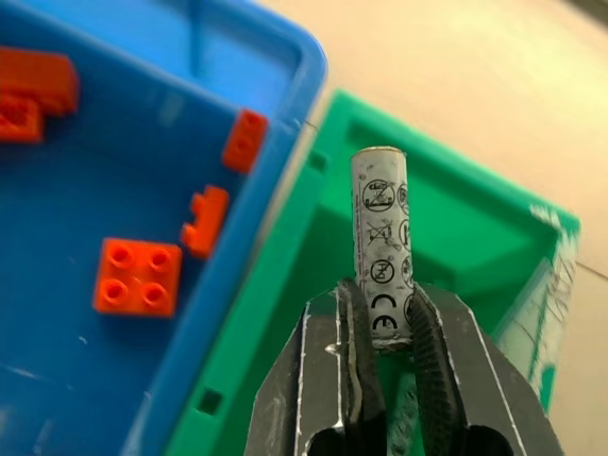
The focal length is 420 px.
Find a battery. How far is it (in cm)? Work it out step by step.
Pixel: (381, 239)
Edge pixels: (376, 146), (388, 349)
Size in the image = sqrt((388 - 376)**2 + (349 - 146)**2) = 203 px
Physical size ~ 4.9 cm
Distance = focal length * physical size / size in the image = 420 * 4.9 / 203 = 10.1 cm
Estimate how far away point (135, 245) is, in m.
0.174
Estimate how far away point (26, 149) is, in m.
0.185
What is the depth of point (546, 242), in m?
0.166
